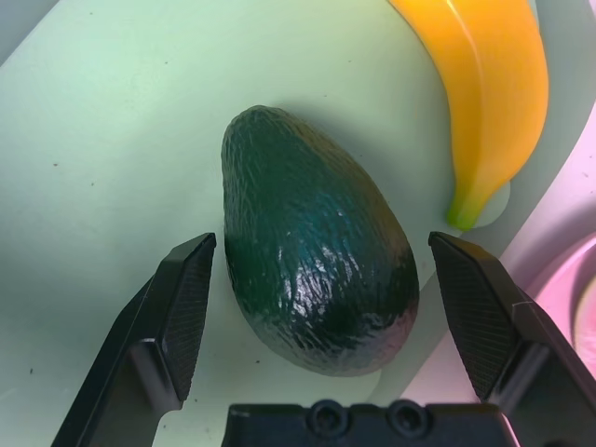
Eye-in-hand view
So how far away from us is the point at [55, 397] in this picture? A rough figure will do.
Depth: 14 centimetres.
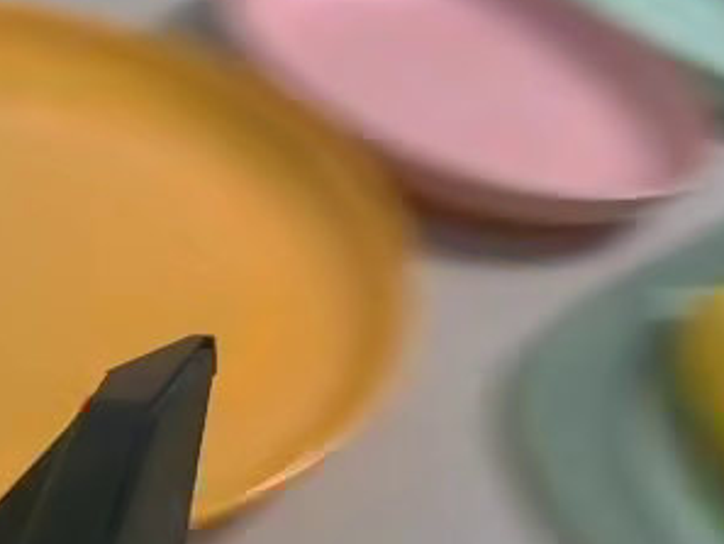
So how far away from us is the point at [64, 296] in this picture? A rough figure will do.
Depth: 23 centimetres.
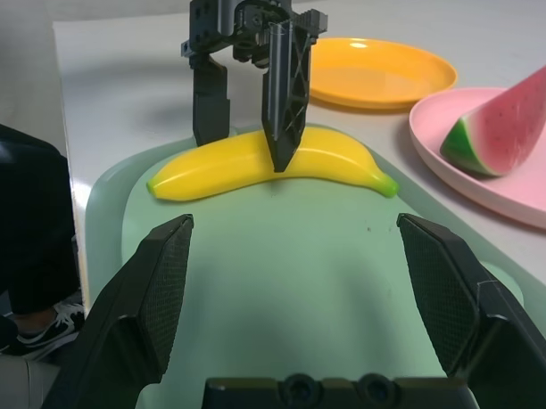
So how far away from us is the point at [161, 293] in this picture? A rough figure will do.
Depth: 9 centimetres.
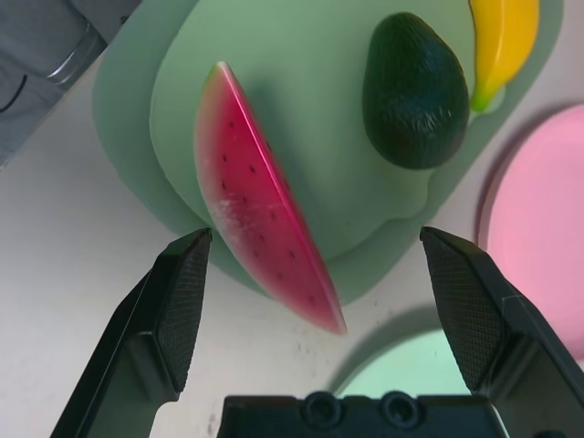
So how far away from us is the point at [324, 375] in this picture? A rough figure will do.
Depth: 23 centimetres.
